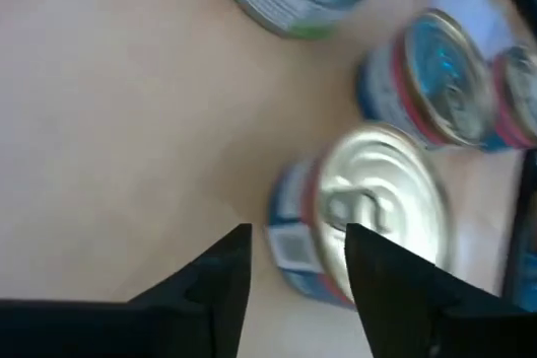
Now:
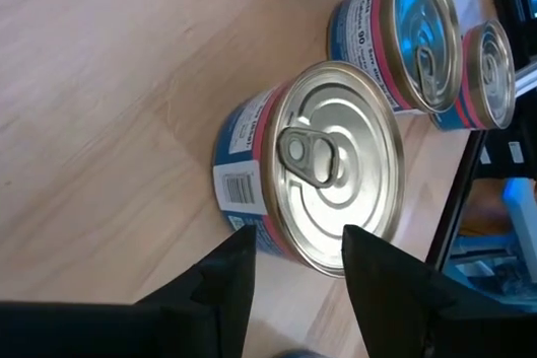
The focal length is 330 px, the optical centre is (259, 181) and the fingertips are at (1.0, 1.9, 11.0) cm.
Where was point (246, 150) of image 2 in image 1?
[296, 214]
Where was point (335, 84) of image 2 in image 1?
[369, 143]
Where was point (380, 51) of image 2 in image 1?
[406, 99]
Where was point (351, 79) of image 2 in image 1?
[384, 135]
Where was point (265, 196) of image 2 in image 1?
[318, 255]
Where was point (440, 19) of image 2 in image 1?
[462, 56]
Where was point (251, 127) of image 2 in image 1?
[297, 193]
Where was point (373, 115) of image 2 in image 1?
[410, 163]
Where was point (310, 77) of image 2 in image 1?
[344, 142]
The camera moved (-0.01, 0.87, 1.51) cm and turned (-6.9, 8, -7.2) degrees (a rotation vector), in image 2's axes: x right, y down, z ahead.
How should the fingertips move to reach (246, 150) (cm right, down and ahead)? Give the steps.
Match in image 1: (296, 214)
Lens distortion: small
Without the rotation = (296, 214) rotated by (6.9, -8, 7.2) degrees = (248, 176)
Shift in y = 176 - 150 = 26 px
Pixels from centre = 176 - 181 = -5 px
Depth = (focal length * move down - pixels from centre * move ahead) / shift = (330 * 0.87 - (-5) * 1.51) / 26 = (287.1 - (-7.55)) / 26 = 294.65 / 26 = 11.3 cm
Right of the camera = (x - centre x) * depth / focal length = (246 - 259) * 11.3 / 330 = -0.4 cm
Down from the camera = (y - centre y) * depth / focal length = (150 - 181) * 11.3 / 330 = -1.1 cm
From the fingertips = (right, down, depth) - fingertips = (-0.4, -1.1, 11.3) - (1.0, 1.9, 11.0) = (-1.4, -3.0, 0.3) cm
Between the fingers? no
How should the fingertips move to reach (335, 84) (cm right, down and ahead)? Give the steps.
Match in image 1: (369, 143)
Lens distortion: small
Without the rotation = (369, 143) rotated by (6.9, -8, 7.2) degrees = (328, 115)
Shift in y = 115 - 84 = 31 px
Pixels from centre = 115 - 181 = -66 px
Depth = (focal length * move down - pixels from centre * move ahead) / shift = (330 * 0.87 - (-66) * 1.51) / 31 = (287.1 - (-99.66)) / 31 = 386.76 / 31 = 12.5 cm
Right of the camera = (x - centre x) * depth / focal length = (335 - 259) * 12.5 / 330 = 2.9 cm
Down from the camera = (y - centre y) * depth / focal length = (84 - 181) * 12.5 / 330 = -3.7 cm
From the fingertips = (right, down, depth) - fingertips = (2.9, -3.7, 12.5) - (1.0, 1.9, 11.0) = (1.9, -5.6, 1.5) cm
Between the fingers? no
